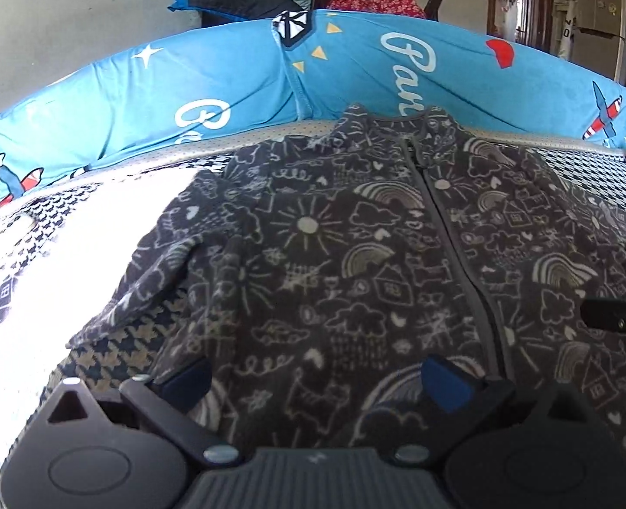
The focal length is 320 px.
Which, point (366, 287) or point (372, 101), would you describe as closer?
point (366, 287)

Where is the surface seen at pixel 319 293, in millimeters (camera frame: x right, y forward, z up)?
(4, 203, -24)

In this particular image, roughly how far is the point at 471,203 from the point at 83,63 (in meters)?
1.17

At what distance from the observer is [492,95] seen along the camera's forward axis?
405 mm

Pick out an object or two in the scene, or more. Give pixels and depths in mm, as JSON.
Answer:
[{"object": "houndstooth bedcover", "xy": [105, 356], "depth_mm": 182}, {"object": "blue bolster", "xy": [222, 83], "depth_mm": 374}, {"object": "fleece jacket", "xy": [352, 261], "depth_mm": 224}]

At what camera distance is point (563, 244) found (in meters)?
0.22

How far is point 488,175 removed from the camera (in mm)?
297

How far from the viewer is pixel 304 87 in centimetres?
38.3

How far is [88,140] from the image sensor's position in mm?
373

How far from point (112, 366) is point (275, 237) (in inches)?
5.84

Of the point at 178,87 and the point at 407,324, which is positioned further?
the point at 178,87

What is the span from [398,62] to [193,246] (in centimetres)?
37.1

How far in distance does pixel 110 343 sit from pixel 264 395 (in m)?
0.13

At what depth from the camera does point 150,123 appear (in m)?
0.38

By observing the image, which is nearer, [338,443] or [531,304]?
[338,443]

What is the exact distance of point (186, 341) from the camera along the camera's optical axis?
0.529 ft

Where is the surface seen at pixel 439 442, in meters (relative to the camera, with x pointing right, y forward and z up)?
(0.029, 0.060, -0.042)

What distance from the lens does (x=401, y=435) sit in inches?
4.85
